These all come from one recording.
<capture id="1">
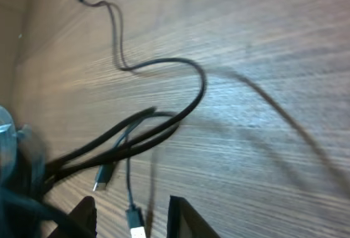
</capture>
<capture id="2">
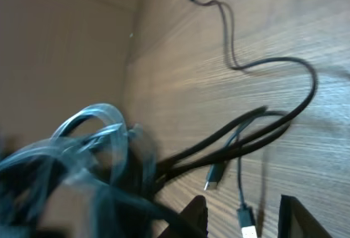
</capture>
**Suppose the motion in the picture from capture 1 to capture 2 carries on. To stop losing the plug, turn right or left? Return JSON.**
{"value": "right"}

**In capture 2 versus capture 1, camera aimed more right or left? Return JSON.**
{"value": "left"}

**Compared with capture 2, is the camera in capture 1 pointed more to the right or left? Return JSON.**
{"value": "right"}

